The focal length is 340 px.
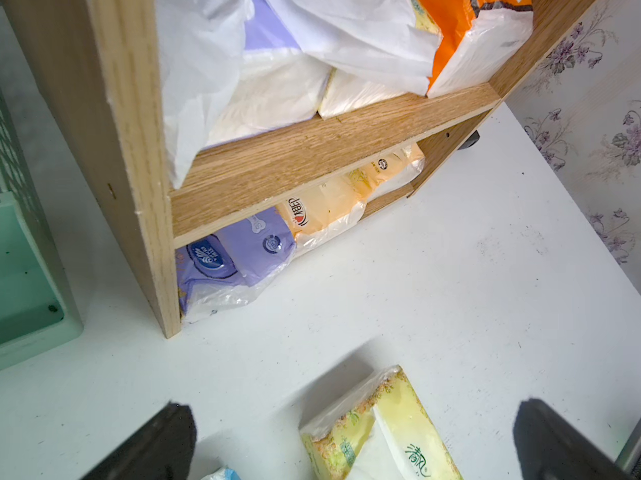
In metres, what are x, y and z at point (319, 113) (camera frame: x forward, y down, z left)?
(0.208, -0.073, 0.000)

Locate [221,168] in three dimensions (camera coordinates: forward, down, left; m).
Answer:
(0.181, -0.035, 0.050)

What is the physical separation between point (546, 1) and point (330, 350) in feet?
1.10

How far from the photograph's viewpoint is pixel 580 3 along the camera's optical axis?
225mm

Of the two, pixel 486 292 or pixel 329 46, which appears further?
pixel 486 292

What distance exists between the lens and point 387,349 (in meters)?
0.36

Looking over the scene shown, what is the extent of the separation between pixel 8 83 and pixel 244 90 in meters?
0.33

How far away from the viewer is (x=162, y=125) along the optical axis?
9.6 centimetres

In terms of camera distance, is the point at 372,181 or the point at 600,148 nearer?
the point at 372,181

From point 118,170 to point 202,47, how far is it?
47 millimetres

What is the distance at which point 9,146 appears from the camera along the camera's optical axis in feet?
0.95

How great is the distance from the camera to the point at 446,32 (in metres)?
0.22

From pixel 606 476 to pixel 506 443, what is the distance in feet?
1.19

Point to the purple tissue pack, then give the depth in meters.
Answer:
[240, 251], 0.273 meters

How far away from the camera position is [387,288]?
0.39m

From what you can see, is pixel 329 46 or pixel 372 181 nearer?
pixel 329 46

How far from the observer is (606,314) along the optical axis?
48.6 cm

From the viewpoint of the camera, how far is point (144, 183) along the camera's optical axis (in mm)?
113
